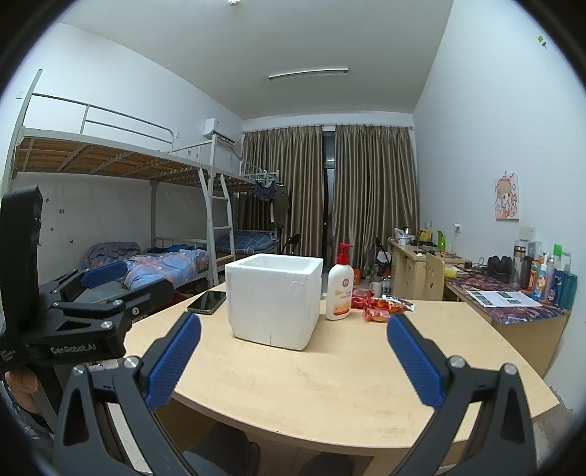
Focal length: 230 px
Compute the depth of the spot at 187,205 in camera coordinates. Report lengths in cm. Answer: 294.4
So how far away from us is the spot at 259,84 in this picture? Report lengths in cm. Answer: 272.6
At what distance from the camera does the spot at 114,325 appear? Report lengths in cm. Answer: 8.1
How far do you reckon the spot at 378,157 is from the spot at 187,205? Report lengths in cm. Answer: 314.4
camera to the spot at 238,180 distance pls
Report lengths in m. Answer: 2.746
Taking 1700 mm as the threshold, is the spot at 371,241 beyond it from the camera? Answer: Yes
